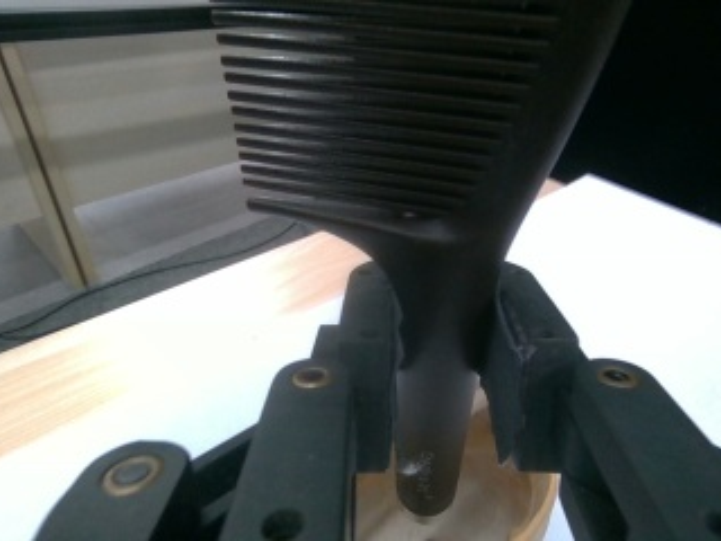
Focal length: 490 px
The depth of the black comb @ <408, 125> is 7.1 cm.
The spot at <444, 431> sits 10.7 cm from the camera.
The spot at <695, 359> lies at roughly 28.7 cm from the camera.
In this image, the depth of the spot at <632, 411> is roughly 6.0 cm.
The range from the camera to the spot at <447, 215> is 7.6 cm.
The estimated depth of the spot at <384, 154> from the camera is 7.4 cm.
